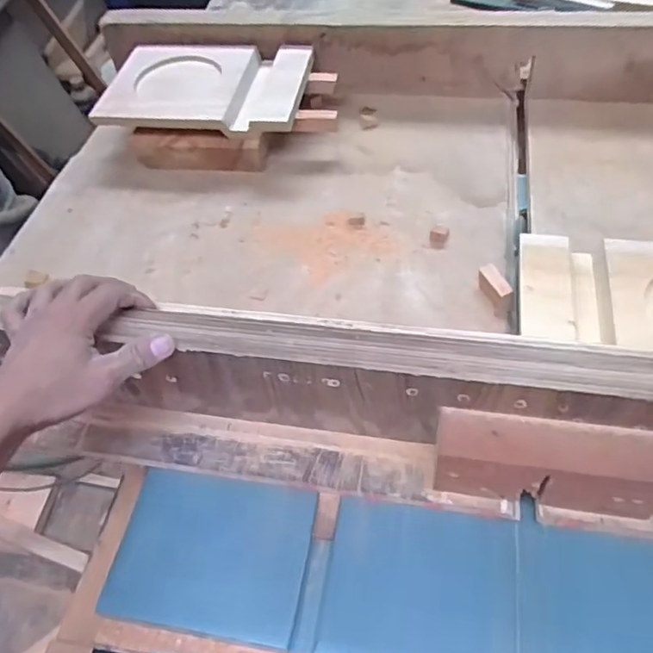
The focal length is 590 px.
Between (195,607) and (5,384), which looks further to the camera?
(195,607)

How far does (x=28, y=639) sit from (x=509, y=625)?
3.913ft

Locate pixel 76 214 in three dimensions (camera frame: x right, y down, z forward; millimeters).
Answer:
(-298, -133, 705)

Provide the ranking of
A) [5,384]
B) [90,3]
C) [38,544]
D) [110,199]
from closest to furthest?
1. [5,384]
2. [110,199]
3. [38,544]
4. [90,3]

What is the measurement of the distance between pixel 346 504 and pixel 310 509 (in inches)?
1.19

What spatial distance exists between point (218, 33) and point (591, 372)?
66.8cm

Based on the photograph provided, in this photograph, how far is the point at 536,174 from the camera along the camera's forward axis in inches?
27.11

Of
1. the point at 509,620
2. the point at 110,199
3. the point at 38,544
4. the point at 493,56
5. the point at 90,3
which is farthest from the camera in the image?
the point at 90,3

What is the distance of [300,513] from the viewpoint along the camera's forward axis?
48.6 cm

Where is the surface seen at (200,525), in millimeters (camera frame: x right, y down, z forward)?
(-104, 164, 488)

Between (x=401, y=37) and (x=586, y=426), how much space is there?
23.97 inches

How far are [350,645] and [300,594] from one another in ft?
0.169

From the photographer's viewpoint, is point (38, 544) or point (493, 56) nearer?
point (493, 56)

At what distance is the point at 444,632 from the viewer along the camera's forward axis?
1.435 feet

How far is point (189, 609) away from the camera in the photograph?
0.459 m

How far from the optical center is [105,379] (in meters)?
0.423

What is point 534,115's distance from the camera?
770mm

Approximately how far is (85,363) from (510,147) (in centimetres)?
57.1

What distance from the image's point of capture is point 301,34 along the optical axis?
788 millimetres

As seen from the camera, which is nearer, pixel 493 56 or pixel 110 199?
pixel 110 199

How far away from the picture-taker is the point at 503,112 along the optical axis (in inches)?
30.61

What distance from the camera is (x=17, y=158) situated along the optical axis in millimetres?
1787

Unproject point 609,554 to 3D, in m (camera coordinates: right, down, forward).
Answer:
(0.220, 0.177, 0.458)
